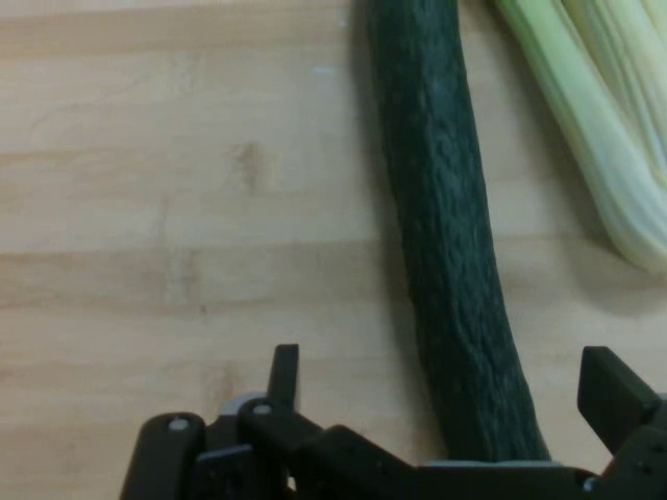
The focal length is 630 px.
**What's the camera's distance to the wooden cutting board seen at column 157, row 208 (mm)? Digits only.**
281

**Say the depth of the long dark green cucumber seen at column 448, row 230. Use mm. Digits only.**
234

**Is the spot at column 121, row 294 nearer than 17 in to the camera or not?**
Yep

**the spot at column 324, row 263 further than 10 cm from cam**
Yep

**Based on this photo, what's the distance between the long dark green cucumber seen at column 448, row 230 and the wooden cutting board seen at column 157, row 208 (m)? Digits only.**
0.130

